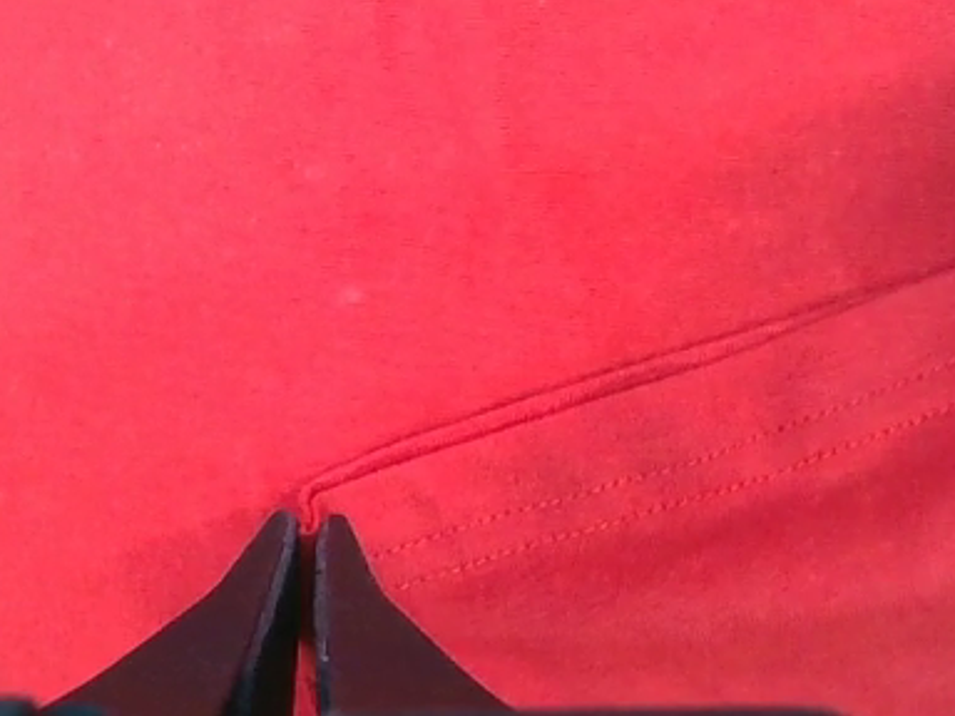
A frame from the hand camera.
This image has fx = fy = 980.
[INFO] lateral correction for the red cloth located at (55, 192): Left
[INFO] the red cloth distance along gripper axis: 0.048 m
